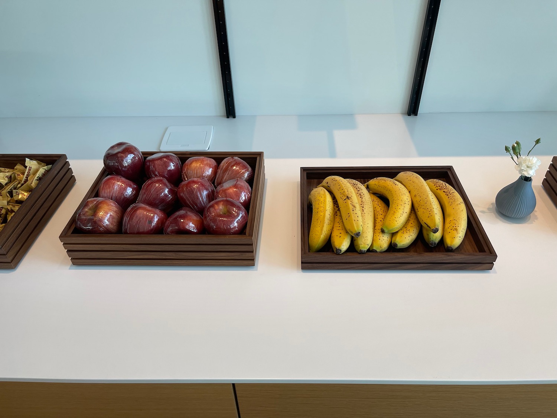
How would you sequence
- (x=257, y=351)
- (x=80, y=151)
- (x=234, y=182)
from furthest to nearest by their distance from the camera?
(x=80, y=151), (x=234, y=182), (x=257, y=351)

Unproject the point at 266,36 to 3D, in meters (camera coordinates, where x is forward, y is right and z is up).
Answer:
(1.45, -0.04, 0.63)

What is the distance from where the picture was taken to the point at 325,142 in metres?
1.43

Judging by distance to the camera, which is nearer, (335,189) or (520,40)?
(335,189)

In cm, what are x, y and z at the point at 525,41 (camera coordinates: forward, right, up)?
(143, 89, 61)

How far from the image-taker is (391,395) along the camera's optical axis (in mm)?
748

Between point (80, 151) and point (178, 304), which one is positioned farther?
point (80, 151)

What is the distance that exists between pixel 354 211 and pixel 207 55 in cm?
95

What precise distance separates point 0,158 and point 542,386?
1428 millimetres

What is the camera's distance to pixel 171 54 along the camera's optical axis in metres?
1.50

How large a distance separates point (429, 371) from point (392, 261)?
9.5 inches

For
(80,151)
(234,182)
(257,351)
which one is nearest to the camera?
(257,351)

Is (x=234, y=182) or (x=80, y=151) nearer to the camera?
(x=234, y=182)

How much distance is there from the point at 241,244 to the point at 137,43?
3.38 feet

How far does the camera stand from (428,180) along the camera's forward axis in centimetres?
106

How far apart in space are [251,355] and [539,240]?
74 centimetres

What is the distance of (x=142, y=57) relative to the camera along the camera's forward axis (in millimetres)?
1509

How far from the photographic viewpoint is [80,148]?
4.70ft

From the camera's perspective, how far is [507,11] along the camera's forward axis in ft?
4.47

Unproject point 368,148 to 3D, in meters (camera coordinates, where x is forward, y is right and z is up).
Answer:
(1.38, 0.31, 0.21)

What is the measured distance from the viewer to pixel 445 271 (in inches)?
34.8

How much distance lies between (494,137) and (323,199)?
833 millimetres

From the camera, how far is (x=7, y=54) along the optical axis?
1.53m
